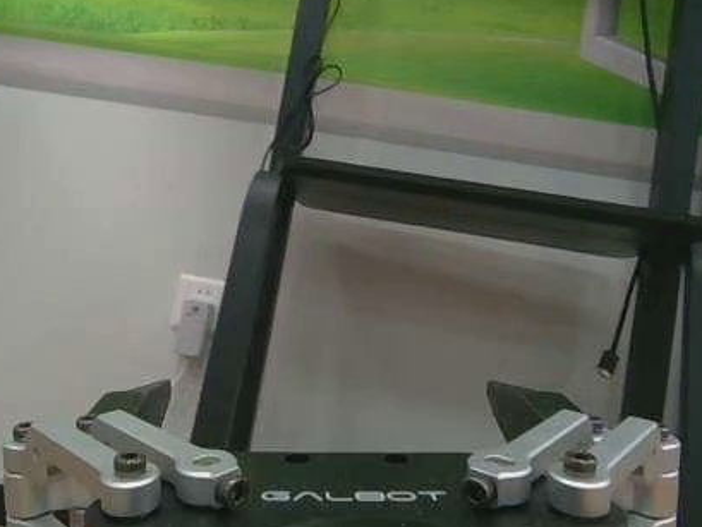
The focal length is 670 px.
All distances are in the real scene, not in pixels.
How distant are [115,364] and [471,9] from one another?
2.544ft

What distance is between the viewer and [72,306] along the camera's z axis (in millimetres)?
1015

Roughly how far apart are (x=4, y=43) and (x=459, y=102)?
2.409 feet

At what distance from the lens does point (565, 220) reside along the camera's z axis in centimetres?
74.5

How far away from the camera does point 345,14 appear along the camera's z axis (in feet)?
3.409

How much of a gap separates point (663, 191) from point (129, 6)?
0.834 m

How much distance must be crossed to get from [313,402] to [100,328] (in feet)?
1.136

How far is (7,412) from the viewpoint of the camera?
100.3cm

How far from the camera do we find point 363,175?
729 mm

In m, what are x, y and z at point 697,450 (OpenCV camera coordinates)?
(0.354, 0.191, 0.720)

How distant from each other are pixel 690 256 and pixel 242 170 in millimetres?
615

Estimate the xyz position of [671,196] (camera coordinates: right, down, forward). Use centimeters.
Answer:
(41.1, -8.7, 89.1)

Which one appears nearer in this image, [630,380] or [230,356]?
[230,356]

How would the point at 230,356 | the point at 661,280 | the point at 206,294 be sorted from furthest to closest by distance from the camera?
the point at 206,294, the point at 661,280, the point at 230,356

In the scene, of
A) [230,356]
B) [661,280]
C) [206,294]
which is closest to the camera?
[230,356]

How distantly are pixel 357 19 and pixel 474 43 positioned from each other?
0.184 metres

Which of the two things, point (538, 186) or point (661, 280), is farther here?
point (538, 186)

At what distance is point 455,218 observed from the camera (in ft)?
2.769

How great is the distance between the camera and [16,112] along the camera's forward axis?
1.028 metres

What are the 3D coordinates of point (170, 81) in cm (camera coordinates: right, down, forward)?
(-28.4, -28.8, 103.2)

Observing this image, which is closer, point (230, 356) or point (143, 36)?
point (230, 356)

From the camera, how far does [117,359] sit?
101.2 cm

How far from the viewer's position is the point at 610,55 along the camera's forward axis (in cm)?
104.0
